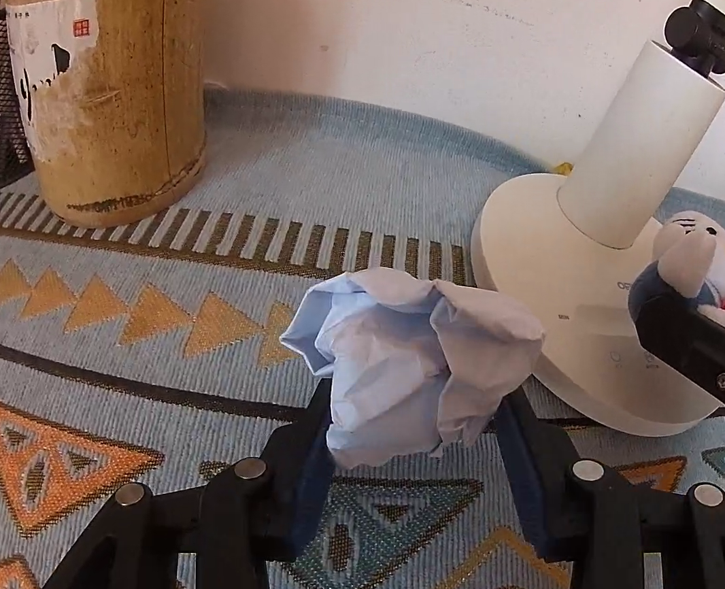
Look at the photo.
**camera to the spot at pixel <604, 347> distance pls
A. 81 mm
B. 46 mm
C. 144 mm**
C

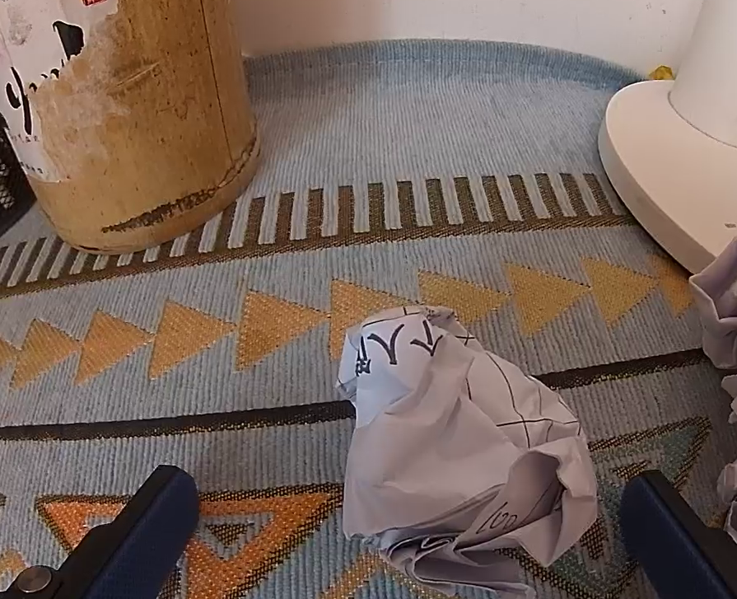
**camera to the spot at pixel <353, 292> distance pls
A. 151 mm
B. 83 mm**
A

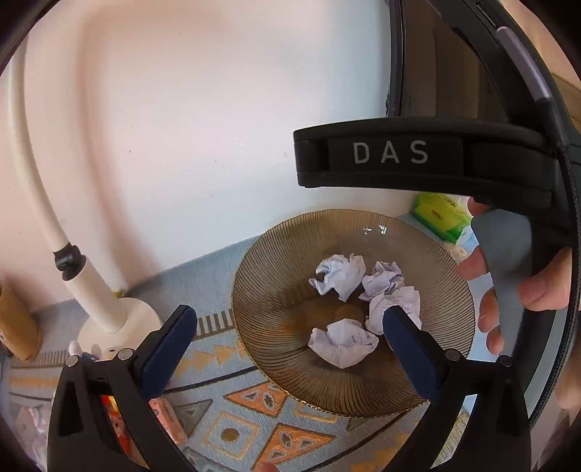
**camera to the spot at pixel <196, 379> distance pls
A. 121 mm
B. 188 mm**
B

